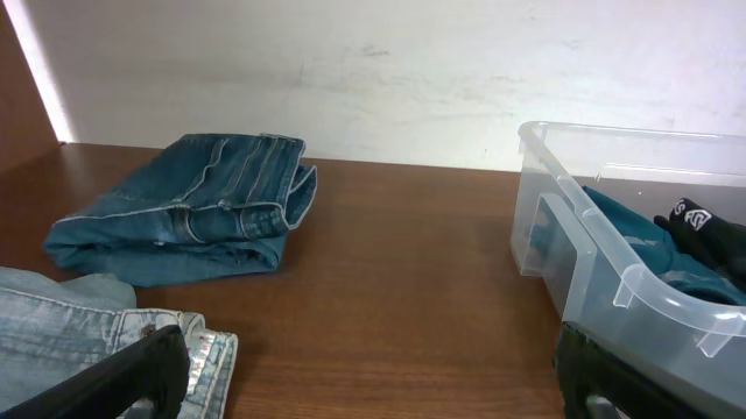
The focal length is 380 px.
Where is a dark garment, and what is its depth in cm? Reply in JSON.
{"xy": [711, 239], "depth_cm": 32.5}
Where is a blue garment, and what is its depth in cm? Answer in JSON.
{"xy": [190, 225], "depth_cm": 34.7}
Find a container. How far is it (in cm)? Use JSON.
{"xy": [648, 168], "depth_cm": 41.2}
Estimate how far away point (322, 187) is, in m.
0.542
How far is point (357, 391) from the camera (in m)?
0.270
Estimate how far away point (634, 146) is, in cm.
40.1
